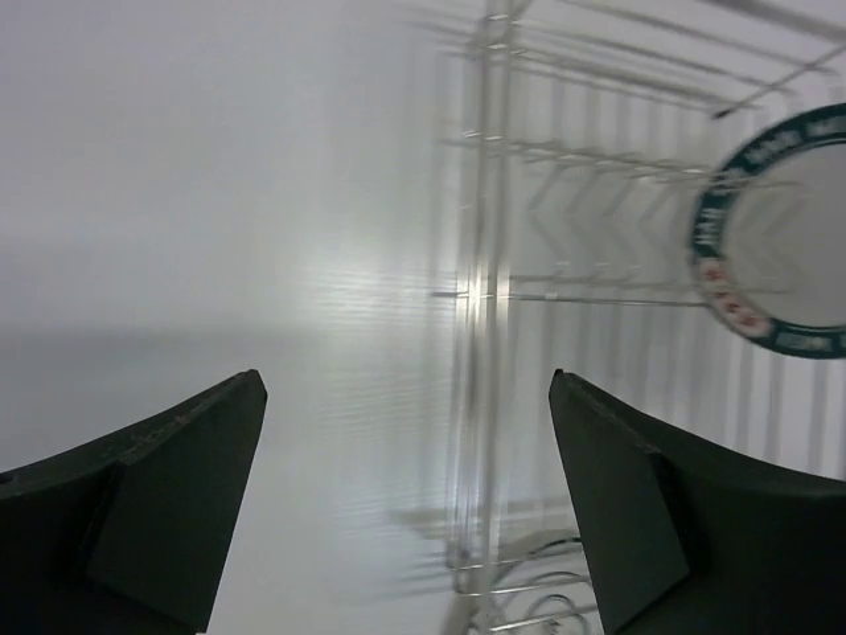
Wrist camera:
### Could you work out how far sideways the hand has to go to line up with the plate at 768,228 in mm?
From here, 277 millimetres right.

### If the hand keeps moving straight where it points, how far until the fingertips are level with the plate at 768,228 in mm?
The plate at 768,228: 230 millimetres.

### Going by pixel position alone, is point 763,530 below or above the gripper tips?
In the photo, point 763,530 is below the gripper tips.

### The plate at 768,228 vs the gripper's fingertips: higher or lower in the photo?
In the photo, the plate at 768,228 appears higher than the gripper's fingertips.

